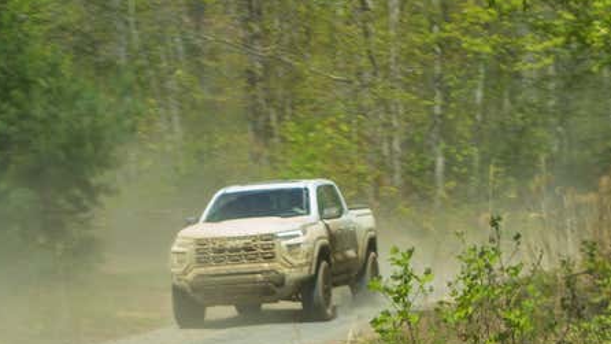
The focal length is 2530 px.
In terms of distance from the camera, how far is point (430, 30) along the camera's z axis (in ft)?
241

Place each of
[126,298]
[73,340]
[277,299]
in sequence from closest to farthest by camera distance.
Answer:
[277,299], [73,340], [126,298]

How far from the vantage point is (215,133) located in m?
79.0

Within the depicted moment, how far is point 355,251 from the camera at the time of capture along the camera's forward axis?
37.4 m

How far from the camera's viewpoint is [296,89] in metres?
70.8

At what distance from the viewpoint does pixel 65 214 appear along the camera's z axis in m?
46.8

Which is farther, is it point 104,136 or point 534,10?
point 534,10

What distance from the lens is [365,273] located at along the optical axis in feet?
127

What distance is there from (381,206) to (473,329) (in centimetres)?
4683

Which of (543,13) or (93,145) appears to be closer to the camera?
(93,145)

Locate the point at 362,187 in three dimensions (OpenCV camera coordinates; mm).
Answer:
(1462, 388, 65062)

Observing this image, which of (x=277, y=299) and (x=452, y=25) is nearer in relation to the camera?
(x=277, y=299)

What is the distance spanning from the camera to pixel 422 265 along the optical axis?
5810 cm

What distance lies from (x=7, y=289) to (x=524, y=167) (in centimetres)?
3708

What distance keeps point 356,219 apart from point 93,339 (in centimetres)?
608

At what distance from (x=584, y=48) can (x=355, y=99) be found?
558 inches

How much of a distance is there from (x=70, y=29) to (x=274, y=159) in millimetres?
13263

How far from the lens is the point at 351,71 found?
69.6 meters

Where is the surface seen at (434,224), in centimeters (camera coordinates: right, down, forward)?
(331, 133, 6462)

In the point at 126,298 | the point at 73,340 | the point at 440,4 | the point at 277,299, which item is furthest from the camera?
the point at 440,4

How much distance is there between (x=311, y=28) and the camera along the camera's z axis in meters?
71.2

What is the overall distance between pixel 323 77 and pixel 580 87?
9.12 meters

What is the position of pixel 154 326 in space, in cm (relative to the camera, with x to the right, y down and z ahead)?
(-268, 274, 4482)
